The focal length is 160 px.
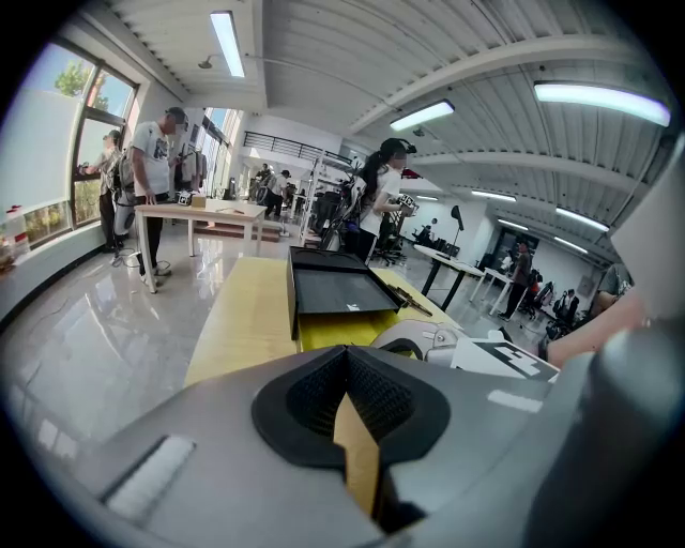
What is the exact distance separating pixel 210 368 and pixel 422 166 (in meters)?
23.944

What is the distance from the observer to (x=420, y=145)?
1331.1 cm

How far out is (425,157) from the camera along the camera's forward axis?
15.279 meters

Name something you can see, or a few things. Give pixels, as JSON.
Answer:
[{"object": "box", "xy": [332, 284]}]

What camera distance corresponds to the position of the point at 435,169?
16.980 m

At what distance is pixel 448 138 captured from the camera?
10596mm

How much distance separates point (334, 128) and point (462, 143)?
12.249m

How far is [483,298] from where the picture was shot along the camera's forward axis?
1478.7cm

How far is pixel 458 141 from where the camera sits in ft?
34.158

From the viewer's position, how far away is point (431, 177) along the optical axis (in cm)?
1869.2

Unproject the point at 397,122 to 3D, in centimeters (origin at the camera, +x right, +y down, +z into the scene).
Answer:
(359.9, -1094.0, 923.7)

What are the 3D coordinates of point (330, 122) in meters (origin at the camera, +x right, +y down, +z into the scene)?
(-1.785, -14.044, 12.176)

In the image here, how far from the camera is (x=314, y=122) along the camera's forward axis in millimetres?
12102
